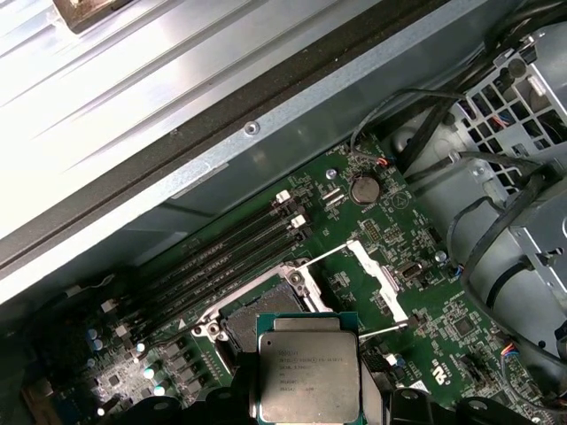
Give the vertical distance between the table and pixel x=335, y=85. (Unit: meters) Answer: 0.165
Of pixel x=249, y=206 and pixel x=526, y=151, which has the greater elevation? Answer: pixel x=526, y=151
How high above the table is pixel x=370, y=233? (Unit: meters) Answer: 0.016
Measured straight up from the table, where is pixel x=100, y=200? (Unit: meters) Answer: 0.166
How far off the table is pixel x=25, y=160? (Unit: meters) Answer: 0.000
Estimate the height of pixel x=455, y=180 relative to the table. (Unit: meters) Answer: 0.000
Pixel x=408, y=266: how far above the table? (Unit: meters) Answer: 0.028
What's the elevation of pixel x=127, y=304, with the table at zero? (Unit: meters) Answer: 0.020
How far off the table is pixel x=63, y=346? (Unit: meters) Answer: 0.017
